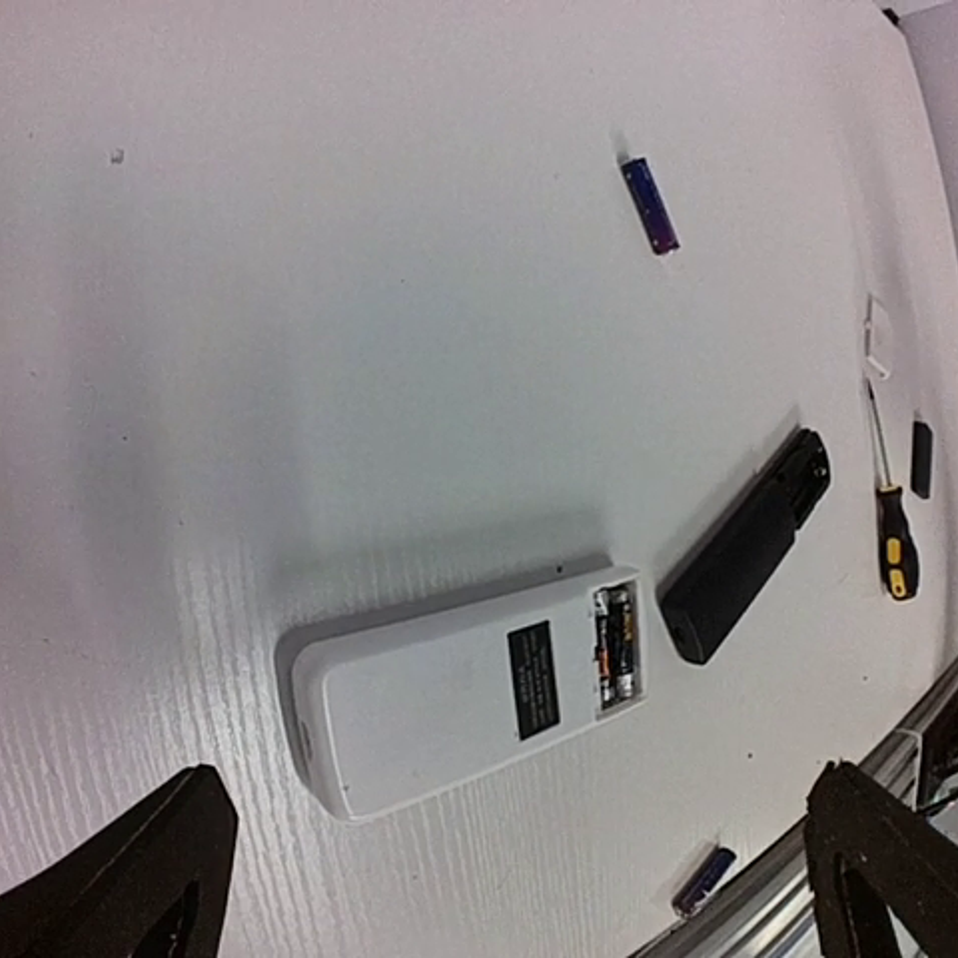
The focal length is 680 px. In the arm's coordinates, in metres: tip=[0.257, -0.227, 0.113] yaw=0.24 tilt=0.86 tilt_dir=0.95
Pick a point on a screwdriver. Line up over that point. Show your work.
Screwdriver: pixel (899, 553)
Spot straight below the gripper: (265, 679)
Error right in the image: about 0.407 m
Error up in the image: about 0.018 m
Image right, in the arm's axes = (cos(yaw), sin(yaw)) = (cos(0.24), sin(0.24)) = (0.971, 0.238)
Image up, in the arm's axes = (-sin(yaw), cos(yaw)) = (-0.238, 0.971)
Move = error right * image right + error up * image up = 0.407 * (0.971, 0.238) + 0.018 * (-0.238, 0.971) = (0.391, 0.114) m
Target = tip + move = (0.257, -0.227) + (0.391, 0.114) = (0.648, -0.113) m
Distance to move = sqrt(0.391^2 + 0.114^2) = 0.407 m
Lined up before moving (within 0.02 m)? 0.407 >= 0.02, so no
